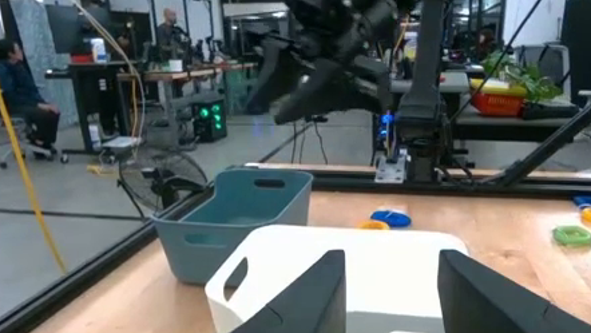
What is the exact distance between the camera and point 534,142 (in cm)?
104.9

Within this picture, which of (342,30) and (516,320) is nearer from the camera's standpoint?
(516,320)

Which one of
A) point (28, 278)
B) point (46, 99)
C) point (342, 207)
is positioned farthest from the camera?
point (46, 99)

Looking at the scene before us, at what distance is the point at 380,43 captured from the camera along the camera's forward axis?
47.4 cm

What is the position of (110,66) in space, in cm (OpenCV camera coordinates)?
(-153.7, -83.7, 388.5)

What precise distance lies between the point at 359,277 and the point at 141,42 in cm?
446.6

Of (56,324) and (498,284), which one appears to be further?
(56,324)

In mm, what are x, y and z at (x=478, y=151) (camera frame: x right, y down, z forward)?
(466, -38, 1059)

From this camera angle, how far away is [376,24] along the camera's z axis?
460 millimetres

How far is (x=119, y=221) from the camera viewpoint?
9.672 feet

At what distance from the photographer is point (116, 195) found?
3430 mm

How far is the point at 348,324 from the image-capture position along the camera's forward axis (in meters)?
0.277

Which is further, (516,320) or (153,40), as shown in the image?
(153,40)

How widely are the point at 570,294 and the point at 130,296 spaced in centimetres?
45.9

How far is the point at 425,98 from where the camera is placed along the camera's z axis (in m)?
0.698

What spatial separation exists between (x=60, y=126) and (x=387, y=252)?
4.851 metres

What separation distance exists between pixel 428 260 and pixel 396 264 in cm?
3.1

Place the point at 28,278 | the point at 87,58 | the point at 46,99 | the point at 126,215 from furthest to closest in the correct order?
the point at 46,99 → the point at 87,58 → the point at 126,215 → the point at 28,278

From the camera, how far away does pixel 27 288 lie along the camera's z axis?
2176 millimetres

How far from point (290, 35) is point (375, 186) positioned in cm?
37.2

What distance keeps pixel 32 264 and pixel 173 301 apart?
2375 mm

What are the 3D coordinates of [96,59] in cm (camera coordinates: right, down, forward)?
(-162.8, -88.2, 384.8)

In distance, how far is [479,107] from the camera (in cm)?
109.1
